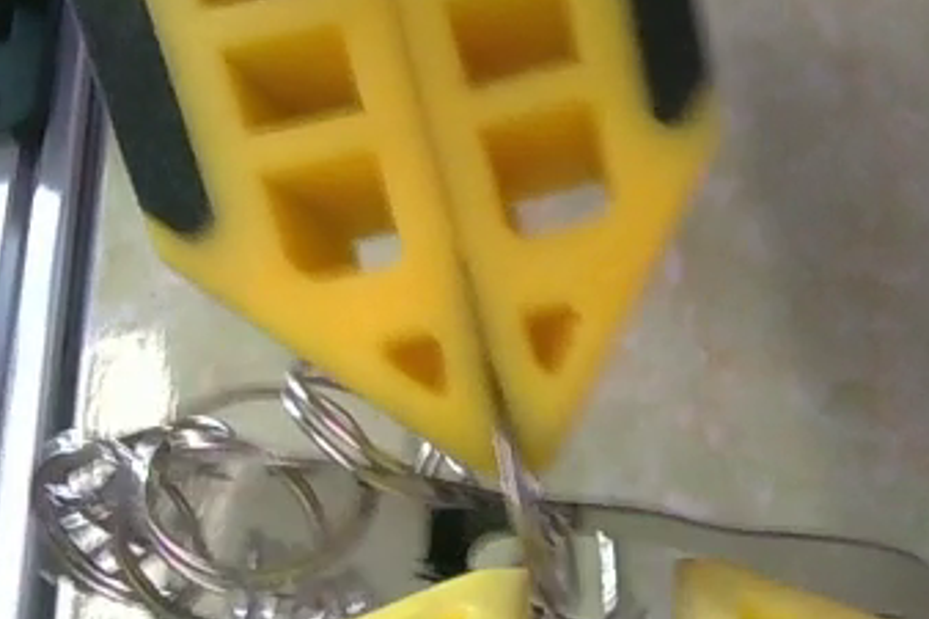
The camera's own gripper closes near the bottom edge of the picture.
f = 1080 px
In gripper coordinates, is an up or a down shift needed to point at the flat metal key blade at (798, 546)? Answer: Go down.
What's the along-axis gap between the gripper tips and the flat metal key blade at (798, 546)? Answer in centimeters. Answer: 18 centimeters ahead.
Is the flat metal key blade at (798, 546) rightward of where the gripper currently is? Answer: Yes.
